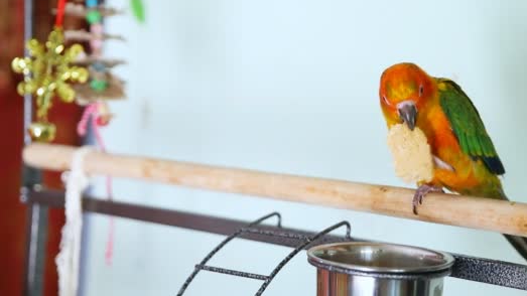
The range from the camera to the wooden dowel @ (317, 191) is 1.1 m.
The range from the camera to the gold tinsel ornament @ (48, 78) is 1.3 m.
